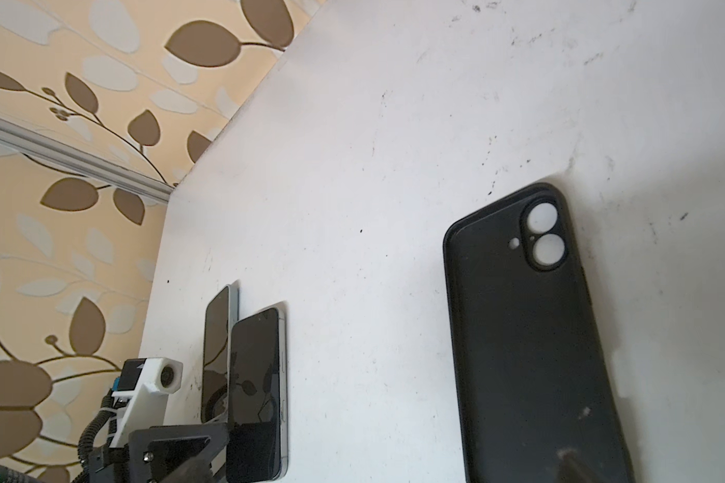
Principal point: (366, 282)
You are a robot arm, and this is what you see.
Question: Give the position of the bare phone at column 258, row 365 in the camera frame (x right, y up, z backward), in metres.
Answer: (-0.126, -0.080, -0.350)

